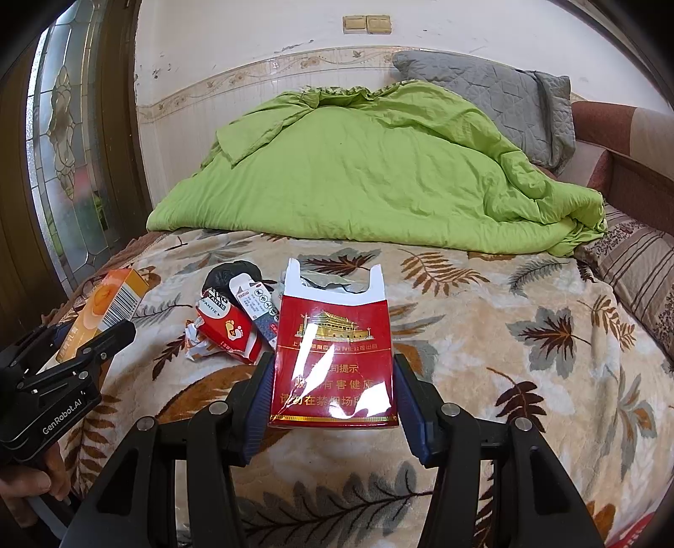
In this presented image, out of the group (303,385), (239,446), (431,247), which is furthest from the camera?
(431,247)

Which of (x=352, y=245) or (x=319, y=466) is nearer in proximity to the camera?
(x=319, y=466)

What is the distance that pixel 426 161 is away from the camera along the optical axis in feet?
1.78

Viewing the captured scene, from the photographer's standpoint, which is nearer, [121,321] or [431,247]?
[121,321]

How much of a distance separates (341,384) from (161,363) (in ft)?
0.84

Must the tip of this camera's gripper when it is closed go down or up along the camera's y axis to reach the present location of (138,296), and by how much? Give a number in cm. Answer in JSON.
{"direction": "up", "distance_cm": 3.3}

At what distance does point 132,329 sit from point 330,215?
1.430 feet

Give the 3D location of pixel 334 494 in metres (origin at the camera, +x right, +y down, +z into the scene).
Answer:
(0.002, 0.145, 0.143)

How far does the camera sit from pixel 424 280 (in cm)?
38.3

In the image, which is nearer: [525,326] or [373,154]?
[525,326]

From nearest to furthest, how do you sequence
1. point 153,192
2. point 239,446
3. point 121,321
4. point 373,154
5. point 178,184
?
point 239,446
point 121,321
point 373,154
point 178,184
point 153,192

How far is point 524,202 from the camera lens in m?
0.45

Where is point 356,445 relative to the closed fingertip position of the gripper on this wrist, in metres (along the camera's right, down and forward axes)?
(0.018, 0.085, 0.049)

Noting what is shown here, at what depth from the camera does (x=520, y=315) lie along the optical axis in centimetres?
29.4

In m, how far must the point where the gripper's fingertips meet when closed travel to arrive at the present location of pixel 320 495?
0.11

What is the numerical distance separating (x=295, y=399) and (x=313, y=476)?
0.351ft

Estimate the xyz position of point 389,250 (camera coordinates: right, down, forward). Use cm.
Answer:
(10.6, -7.7, 47.3)

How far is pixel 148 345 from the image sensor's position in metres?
0.27

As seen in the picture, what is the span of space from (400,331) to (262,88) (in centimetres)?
97.5

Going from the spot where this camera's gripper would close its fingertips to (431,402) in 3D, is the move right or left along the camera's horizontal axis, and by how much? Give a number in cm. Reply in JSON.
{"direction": "right", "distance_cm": 3.4}

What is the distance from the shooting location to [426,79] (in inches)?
21.29

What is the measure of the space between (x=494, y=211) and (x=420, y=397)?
594mm

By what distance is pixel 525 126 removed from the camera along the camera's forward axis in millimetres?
526

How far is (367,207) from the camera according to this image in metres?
0.53

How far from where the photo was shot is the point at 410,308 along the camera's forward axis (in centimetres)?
32.7

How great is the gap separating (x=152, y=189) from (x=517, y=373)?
1.38 metres

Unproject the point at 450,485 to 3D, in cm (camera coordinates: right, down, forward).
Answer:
(2.8, 4.6, 4.4)
